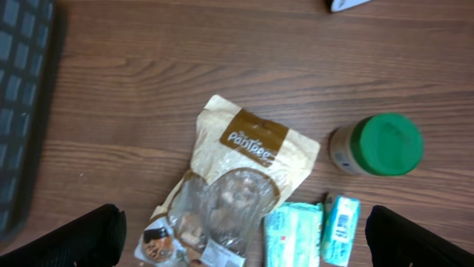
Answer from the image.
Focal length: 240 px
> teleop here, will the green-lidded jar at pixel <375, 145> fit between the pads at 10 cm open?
yes
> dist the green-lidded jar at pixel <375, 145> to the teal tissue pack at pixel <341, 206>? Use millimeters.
I'd say 78 mm.
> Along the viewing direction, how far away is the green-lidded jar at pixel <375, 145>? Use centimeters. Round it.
24 cm or so.
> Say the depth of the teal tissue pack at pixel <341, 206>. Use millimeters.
271 mm, roughly.
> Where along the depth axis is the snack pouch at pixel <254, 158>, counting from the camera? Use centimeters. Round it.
Estimated at 29 cm.
